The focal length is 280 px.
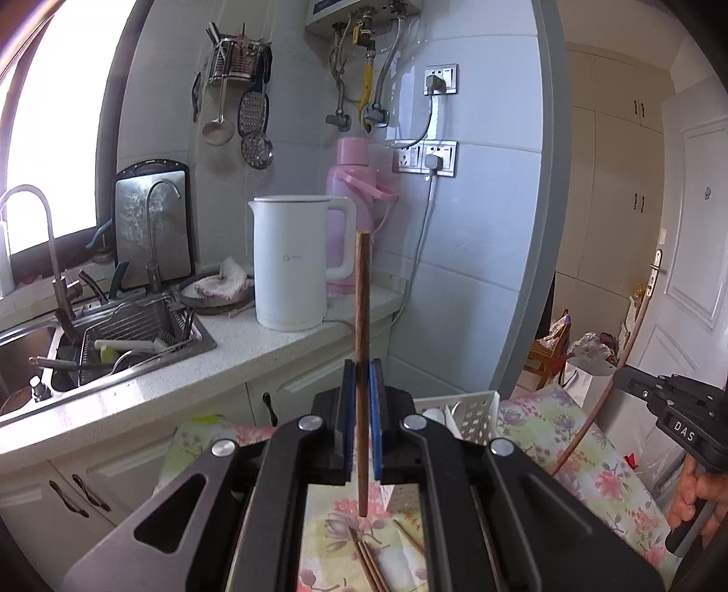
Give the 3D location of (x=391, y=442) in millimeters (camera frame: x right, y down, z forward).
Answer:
(9, 43, 76)

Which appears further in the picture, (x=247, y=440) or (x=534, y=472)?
(x=247, y=440)

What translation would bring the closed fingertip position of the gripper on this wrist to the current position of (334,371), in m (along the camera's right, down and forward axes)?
(-0.068, 0.138, 0.532)

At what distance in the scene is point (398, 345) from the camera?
81.1cm

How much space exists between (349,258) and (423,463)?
1.739 ft

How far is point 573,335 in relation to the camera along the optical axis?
72.92 inches

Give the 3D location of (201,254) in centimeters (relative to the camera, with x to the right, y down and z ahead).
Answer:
(-47.0, -13.3, 71.7)

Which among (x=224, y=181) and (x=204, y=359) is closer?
(x=204, y=359)

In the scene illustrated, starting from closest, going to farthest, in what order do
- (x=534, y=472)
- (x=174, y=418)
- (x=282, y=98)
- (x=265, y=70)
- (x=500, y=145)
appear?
1. (x=534, y=472)
2. (x=174, y=418)
3. (x=500, y=145)
4. (x=265, y=70)
5. (x=282, y=98)

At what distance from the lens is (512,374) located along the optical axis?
30.89 inches

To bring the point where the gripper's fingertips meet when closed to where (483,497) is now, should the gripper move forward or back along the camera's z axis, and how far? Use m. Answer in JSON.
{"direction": "back", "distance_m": 0.070}

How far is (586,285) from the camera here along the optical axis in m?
1.708

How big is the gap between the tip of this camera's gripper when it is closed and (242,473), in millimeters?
77

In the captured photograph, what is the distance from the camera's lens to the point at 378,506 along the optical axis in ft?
0.990

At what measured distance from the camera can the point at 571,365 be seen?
1348 mm

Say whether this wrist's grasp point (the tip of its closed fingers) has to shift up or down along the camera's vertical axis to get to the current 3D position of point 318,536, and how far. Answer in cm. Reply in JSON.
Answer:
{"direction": "down", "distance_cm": 25.7}

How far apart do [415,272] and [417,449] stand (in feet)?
2.167

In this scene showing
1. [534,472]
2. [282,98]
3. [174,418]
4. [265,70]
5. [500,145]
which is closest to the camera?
[534,472]

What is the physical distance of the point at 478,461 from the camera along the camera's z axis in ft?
0.222

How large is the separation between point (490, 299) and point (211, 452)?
2.058 feet

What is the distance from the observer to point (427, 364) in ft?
2.484

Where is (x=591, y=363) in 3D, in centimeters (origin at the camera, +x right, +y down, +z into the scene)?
(145.4, 40.4, 130.9)

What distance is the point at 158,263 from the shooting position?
608mm

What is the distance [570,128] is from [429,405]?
773 millimetres

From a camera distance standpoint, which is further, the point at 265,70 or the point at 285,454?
the point at 265,70

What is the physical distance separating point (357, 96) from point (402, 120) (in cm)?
18.7

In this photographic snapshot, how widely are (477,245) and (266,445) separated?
0.608 meters
